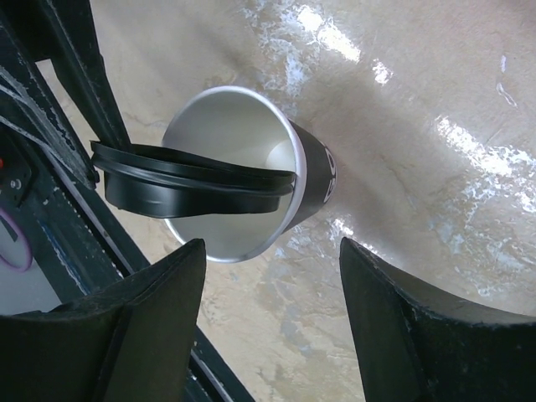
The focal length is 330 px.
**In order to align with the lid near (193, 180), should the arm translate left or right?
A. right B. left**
B

